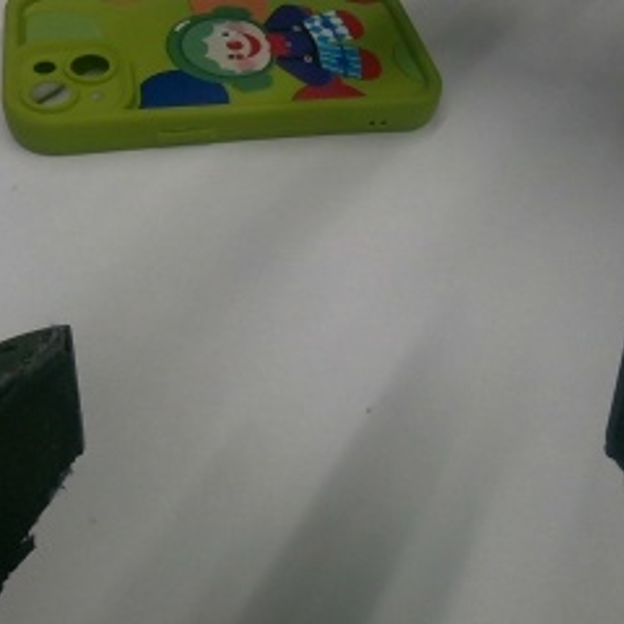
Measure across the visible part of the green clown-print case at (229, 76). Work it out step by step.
True span: about 14.6 cm
Edge pixels: (3, 76), (438, 76)
Span in the image = 438 - 3 = 435 px
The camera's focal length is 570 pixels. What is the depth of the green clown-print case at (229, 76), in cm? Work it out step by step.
Depth = focal length * true span / span in the image = 570 * 14.6 / 435 = 19.1 cm
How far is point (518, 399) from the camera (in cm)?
15.4
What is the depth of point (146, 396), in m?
0.14
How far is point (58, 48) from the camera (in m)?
0.19
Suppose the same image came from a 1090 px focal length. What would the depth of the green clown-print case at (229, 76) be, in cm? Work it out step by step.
Depth = focal length * true span / span in the image = 1090 * 14.6 / 435 = 36.6 cm
